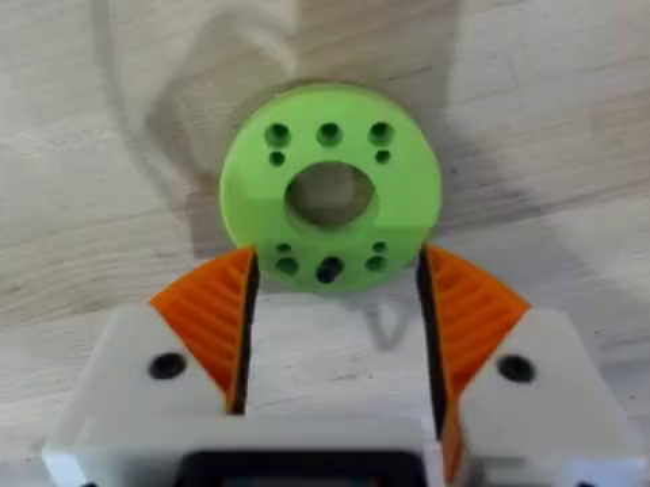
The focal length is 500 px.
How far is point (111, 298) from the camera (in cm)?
24.3
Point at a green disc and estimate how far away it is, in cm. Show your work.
Location: (328, 123)
Endpoints: (220, 188), (440, 188)
Span in pixels = 440 - 220 = 220 px
Real span ≈ 8.7 cm
Distance from the camera = focal length * real span / span in pixels = 500 * 8.7 / 220 = 19.8 cm
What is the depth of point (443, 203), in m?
0.220
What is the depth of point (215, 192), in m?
0.216
